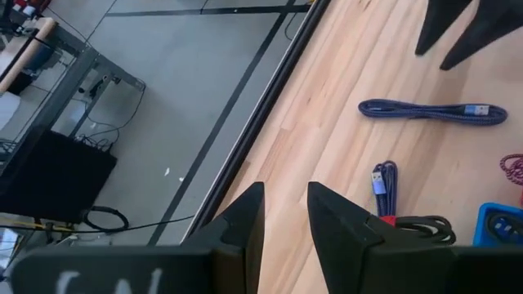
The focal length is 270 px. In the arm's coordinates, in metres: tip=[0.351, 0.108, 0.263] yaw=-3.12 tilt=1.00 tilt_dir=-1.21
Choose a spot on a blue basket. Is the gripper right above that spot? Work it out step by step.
Blue basket: at (491, 207)
Spot straight below the gripper: (377, 274)
Offset right in the picture ≈ 0.117 m
Offset up in the picture ≈ 0.041 m
Picture right, in the arm's axes = (cos(yaw), sin(yaw)) = (cos(-3.12), sin(-3.12)) = (-1.000, -0.022)
Picture up, in the arm's axes = (-sin(yaw), cos(yaw)) = (0.022, -1.000)
Move = offset right × picture right + offset up × picture up = 0.117 × (-1.000, -0.022) + 0.041 × (0.022, -1.000) = (-0.116, -0.044) m
Target = tip + move = (0.351, 0.108) + (-0.116, -0.044) = (0.235, 0.064) m
Distance to move = √((-0.116)² + (-0.044)²) = 0.124 m
Lined up (within 0.02 m)? 0.124 ≥ 0.02, so no
